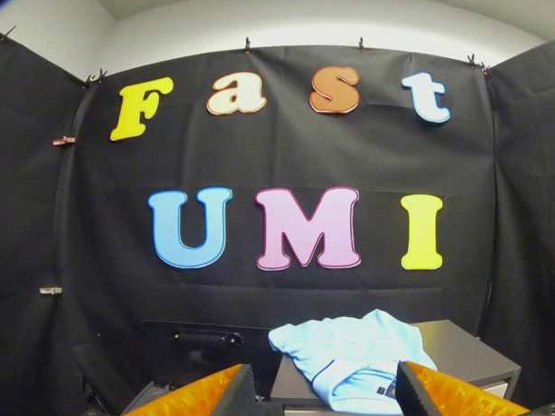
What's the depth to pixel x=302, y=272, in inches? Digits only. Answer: 39.0
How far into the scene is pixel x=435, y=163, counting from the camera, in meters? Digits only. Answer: 1.001
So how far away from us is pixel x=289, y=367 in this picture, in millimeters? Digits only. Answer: 413
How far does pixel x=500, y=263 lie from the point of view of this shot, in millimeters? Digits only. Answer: 870
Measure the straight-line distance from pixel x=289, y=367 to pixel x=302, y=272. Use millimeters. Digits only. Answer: 583
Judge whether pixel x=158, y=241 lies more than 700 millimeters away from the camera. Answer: yes
